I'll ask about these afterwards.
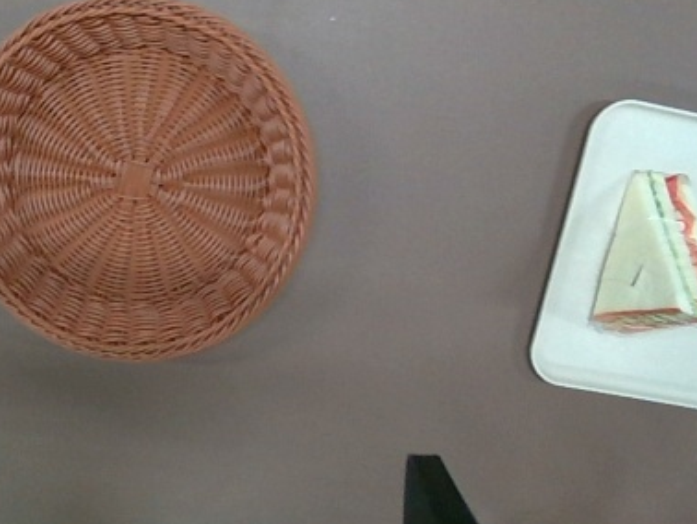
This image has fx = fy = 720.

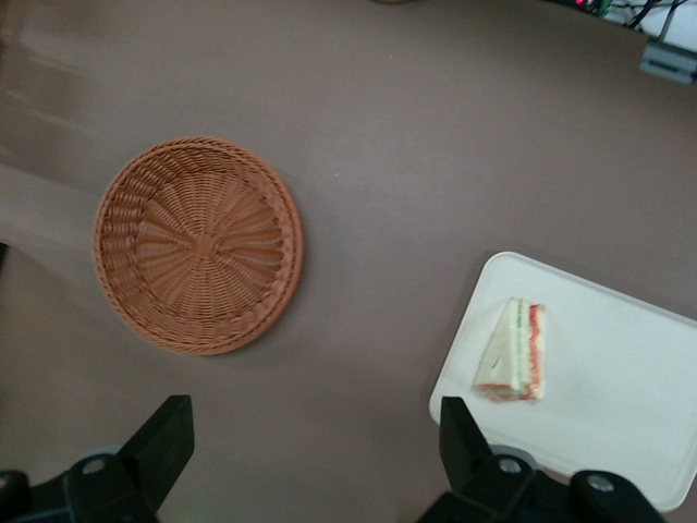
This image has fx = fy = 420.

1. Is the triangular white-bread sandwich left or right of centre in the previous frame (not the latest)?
right
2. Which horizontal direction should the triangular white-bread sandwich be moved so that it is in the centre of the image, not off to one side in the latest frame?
left
